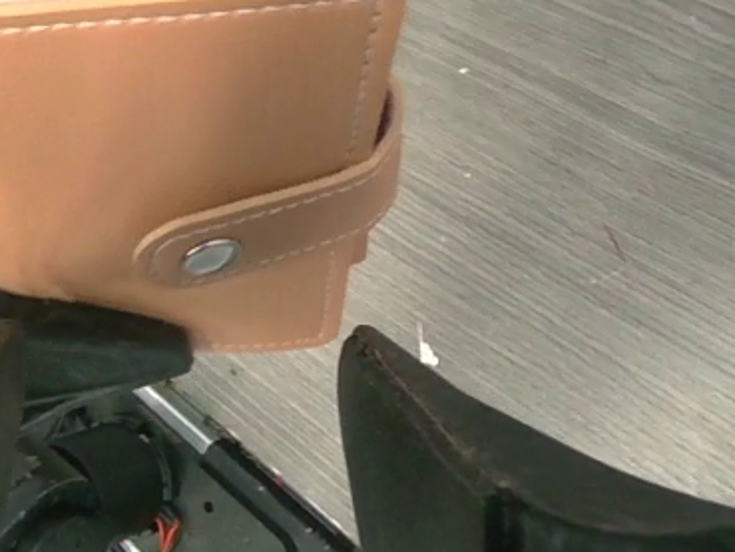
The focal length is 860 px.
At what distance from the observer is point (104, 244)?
5.32 inches

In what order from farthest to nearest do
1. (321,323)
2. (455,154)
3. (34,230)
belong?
(455,154) → (321,323) → (34,230)

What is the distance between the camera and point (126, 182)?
12.2cm

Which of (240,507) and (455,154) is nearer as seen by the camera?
(455,154)

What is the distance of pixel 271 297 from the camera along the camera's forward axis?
6.37 inches

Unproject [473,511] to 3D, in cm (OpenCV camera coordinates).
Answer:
(0.9, 2.2, 8.3)

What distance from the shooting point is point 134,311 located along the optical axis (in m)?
0.161

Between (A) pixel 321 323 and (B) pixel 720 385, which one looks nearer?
(A) pixel 321 323

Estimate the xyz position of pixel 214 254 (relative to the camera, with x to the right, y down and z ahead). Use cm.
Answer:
(-2.5, -0.3, 13.7)

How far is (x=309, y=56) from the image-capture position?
0.363ft

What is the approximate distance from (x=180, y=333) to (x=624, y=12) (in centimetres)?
26.0

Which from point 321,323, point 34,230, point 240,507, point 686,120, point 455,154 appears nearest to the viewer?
point 34,230

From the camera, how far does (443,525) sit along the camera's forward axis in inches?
3.66

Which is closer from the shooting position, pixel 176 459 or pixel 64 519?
pixel 64 519

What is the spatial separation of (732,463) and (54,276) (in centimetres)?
29.4

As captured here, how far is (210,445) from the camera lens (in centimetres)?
45.4

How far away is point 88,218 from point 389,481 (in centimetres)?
5.9

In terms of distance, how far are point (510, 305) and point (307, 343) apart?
21.8 cm

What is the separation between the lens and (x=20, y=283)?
0.145 meters

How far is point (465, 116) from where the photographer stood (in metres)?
0.388

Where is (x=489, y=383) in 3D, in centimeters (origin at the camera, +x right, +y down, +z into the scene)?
(5.0, 4.6, 39.4)

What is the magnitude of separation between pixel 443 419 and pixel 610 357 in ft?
0.932

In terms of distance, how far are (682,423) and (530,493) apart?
304mm
